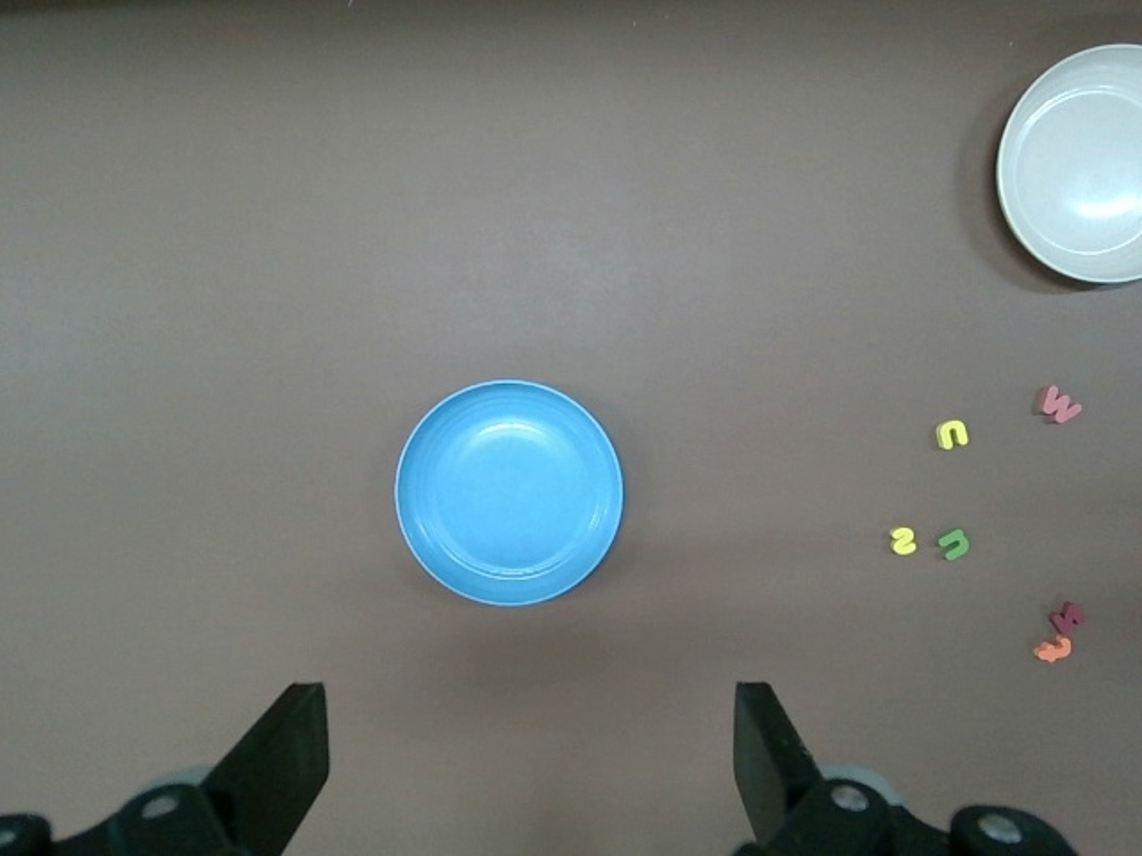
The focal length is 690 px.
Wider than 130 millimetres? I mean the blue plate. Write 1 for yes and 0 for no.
1
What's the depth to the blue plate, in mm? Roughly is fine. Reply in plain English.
The z-distance from the camera to the blue plate is 617 millimetres.
